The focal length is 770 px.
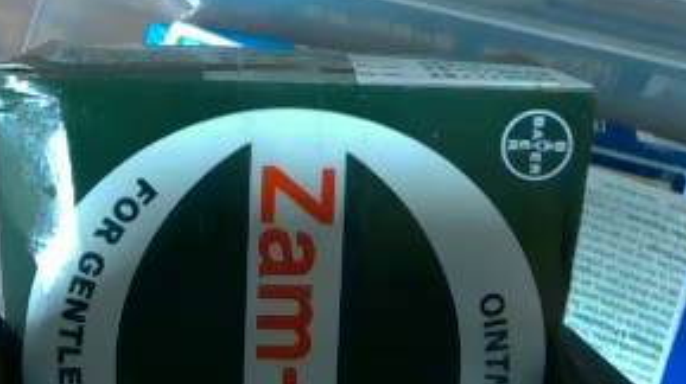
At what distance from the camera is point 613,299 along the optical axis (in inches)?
6.19

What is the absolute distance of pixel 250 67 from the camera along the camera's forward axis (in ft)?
0.254

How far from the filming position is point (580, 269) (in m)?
0.158

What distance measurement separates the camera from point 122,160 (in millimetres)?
72

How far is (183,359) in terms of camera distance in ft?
0.255

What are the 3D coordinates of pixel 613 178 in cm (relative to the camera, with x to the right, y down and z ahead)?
(5.4, -0.3, 16.1)

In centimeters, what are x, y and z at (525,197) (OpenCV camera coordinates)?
(1.8, 0.0, 7.8)

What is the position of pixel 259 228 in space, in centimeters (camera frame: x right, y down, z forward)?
(-0.8, 0.3, 7.5)

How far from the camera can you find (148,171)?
7.3cm

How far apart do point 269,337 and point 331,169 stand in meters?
0.018

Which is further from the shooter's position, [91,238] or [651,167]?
[651,167]

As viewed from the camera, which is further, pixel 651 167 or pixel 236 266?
pixel 651 167

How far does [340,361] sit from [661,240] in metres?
0.100

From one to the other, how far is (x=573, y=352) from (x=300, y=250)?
0.102 ft

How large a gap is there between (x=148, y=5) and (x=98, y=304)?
0.152 metres

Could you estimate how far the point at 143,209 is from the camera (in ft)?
0.242

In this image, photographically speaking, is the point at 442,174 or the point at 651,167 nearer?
the point at 442,174

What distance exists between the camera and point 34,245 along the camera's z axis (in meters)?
0.074

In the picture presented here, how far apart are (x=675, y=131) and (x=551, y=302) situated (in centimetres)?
13.3

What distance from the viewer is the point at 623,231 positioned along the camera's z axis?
15.7 centimetres
